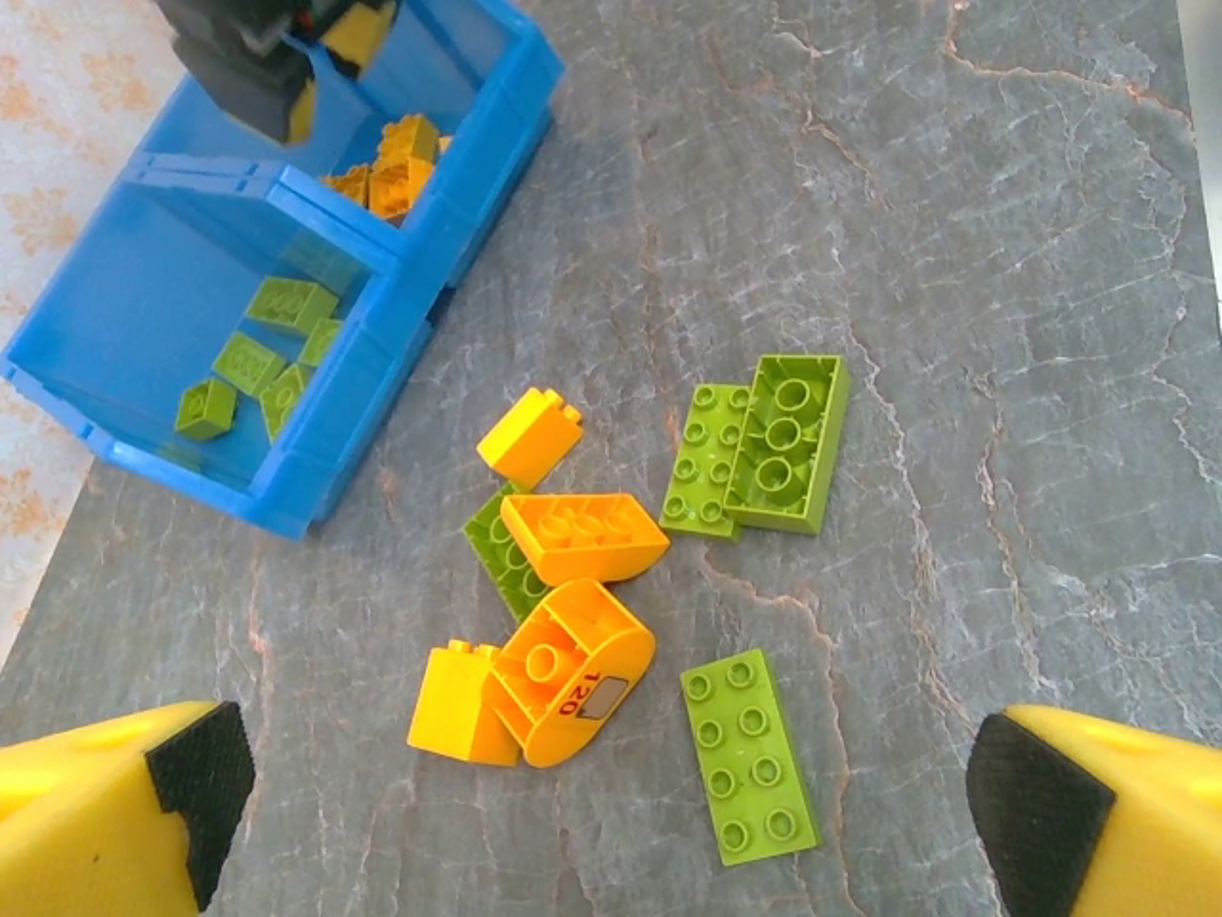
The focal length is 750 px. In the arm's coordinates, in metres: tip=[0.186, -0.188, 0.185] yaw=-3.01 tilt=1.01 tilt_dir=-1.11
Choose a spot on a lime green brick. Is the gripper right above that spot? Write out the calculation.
Lime green brick: pixel (753, 778)
Spot straight below the gripper: (885, 801)
Error right in the image ≈ -0.037 m
Error up in the image ≈ 0.008 m
Image right, in the arm's axes = (cos(yaw), sin(yaw)) = (cos(-3.01), sin(-3.01)) = (-0.991, -0.131)
Image up, in the arm's axes = (-sin(yaw), cos(yaw)) = (0.131, -0.991)
Move = error right * image right + error up * image up = -0.037 * (-0.991, -0.131) + 0.008 * (0.131, -0.991) = (0.038, -0.003) m
New position = tip + move = (0.186, -0.188) + (0.038, -0.003) = (0.224, -0.191) m
Distance to move = sqrt(0.038^2 + (-0.003)^2) = 0.038 m
Lined up (within 0.02 m)? 0.038 >= 0.02, so no
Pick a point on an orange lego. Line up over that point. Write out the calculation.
Orange lego: pixel (575, 535)
Spot straight below the gripper: (885, 801)
Error right in the image ≈ -0.090 m
Error up in the image ≈ 0.094 m
Image right, in the arm's axes = (cos(yaw), sin(yaw)) = (cos(-3.01), sin(-3.01)) = (-0.991, -0.131)
Image up, in the arm's axes = (-sin(yaw), cos(yaw)) = (0.131, -0.991)
Move = error right * image right + error up * image up = -0.090 * (-0.991, -0.131) + 0.094 * (0.131, -0.991) = (0.102, -0.081) m
New position = tip + move = (0.186, -0.188) + (0.102, -0.081) = (0.288, -0.269) m
Distance to move = sqrt(0.102^2 + (-0.081)^2) = 0.130 m
Already lined up (within 0.02 m)? 0.130 >= 0.02, so no
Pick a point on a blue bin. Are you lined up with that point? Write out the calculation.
Blue bin: pixel (214, 209)
Spot straight below the gripper: (885, 801)
Error right in the image ≈ -0.295 m
Error up in the image ≈ 0.311 m
Image right, in the arm's axes = (cos(yaw), sin(yaw)) = (cos(-3.01), sin(-3.01)) = (-0.991, -0.131)
Image up, in the arm's axes = (-sin(yaw), cos(yaw)) = (0.131, -0.991)
Move = error right * image right + error up * image up = -0.295 * (-0.991, -0.131) + 0.311 * (0.131, -0.991) = (0.333, -0.270) m
New position = tip + move = (0.186, -0.188) + (0.333, -0.270) = (0.519, -0.458) m
Distance to move = sqrt(0.333^2 + (-0.270)^2) = 0.429 m
Lined up (within 0.02 m)? 0.429 >= 0.02, so no
